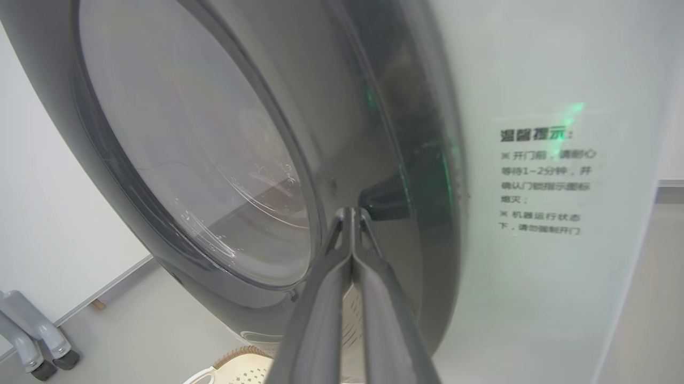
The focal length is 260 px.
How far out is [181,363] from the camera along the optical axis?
25.13 inches

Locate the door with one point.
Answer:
(176, 149)
